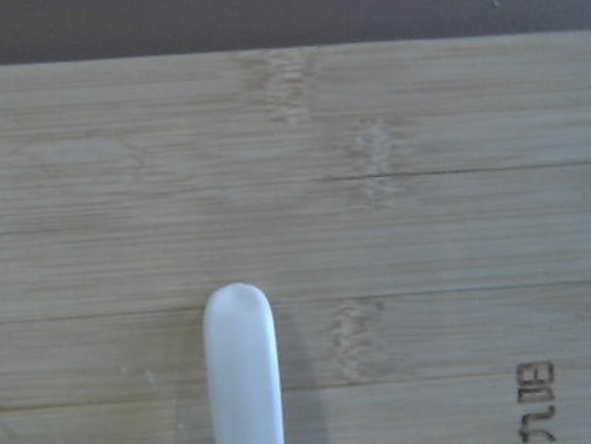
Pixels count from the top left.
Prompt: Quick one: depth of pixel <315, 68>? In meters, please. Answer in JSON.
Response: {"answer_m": 0.166}

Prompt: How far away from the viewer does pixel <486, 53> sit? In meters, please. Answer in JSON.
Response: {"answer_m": 0.171}

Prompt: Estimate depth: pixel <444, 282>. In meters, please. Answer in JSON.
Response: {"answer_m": 0.171}

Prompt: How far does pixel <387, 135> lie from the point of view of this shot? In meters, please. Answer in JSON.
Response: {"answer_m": 0.168}

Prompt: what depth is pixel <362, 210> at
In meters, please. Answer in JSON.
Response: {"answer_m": 0.168}

